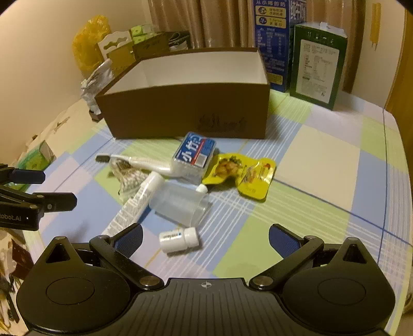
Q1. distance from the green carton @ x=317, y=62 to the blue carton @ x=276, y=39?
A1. 4.4 inches

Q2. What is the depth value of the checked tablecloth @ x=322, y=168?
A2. 11.4 inches

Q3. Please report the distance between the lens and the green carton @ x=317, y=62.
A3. 12.7 inches

